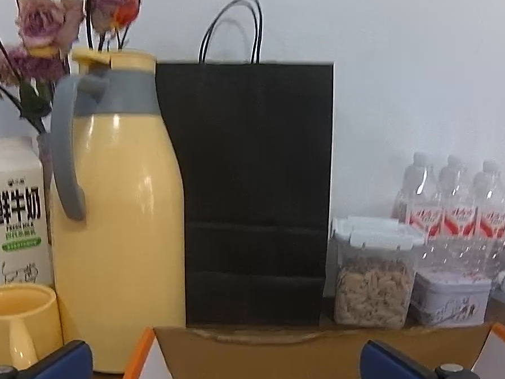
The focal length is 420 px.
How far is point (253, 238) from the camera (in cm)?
51.3
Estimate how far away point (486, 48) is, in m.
0.542
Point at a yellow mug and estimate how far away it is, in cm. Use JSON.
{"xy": [15, 320], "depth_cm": 33.4}
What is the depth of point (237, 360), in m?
0.352
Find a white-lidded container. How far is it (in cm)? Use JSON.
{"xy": [378, 253], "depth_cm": 49.1}
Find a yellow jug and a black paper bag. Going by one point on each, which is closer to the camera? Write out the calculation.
Yellow jug: pixel (118, 185), depth ≈ 36.3 cm
Black paper bag: pixel (250, 131), depth ≈ 49.0 cm
Compare the depths: 36.3 < 49.0
Answer: yellow jug
